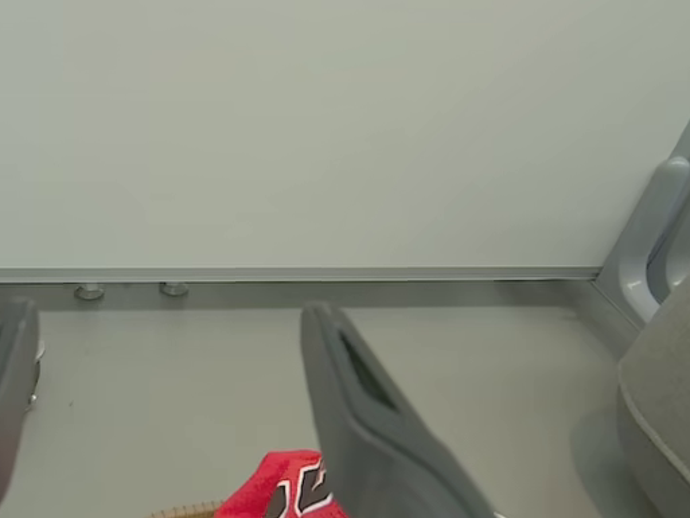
Prompt: Find the distance between the spot at [392, 106] and the camera. No need to be exact.
Response: 72 cm.

Prompt: What's the z-distance of the spot at [316, 166] from the camera? No need to be exact.
Response: 73 cm.

Prompt: Please determine how far apart the spot at [316, 166] and the spot at [23, 50] are. No need to be exact.
Response: 33 cm.

Prompt: Which one is closer to the lens, the spot at [12, 365] or the spot at [120, 349], in this image?
Response: The spot at [12, 365].

Prompt: Which sits in front relative to the camera, the spot at [23, 50] or the spot at [412, 485]?
Response: The spot at [412, 485].

Prompt: Calculate the distance from the spot at [12, 365] to the spot at [412, 485]. No need to be exact.
Response: 5 cm.

Prompt: What distance separates the spot at [464, 271] from the camera? No need to be exact.
Response: 90 cm.

